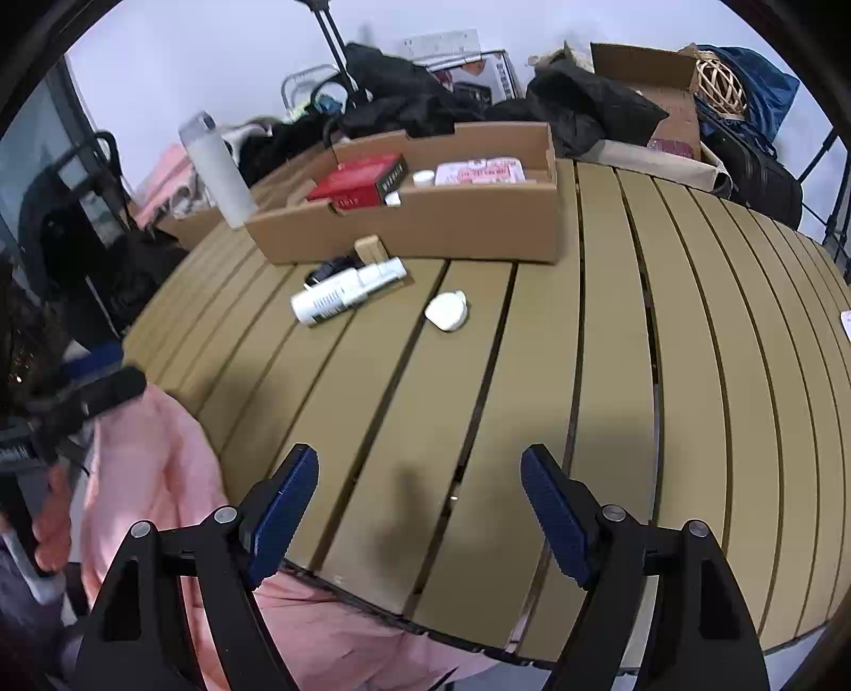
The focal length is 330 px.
Should the camera swing right or left to bring the tall grey bottle at (214, 166) toward the centre of the view?
(A) right (B) left
B
Should I advise someone starting from the white bottle at (340, 295) to search to the right in the image for the pink packet at (477, 172)?
(A) no (B) yes
B
If the white bottle at (340, 295) drifted to the right in the image and the pink packet at (477, 172) didn't move, would the two get closer horizontally?
(A) no (B) yes
B
If we cropped this photo down to only its left half, would the tall grey bottle at (214, 166) still be in it?
(A) no (B) yes
B
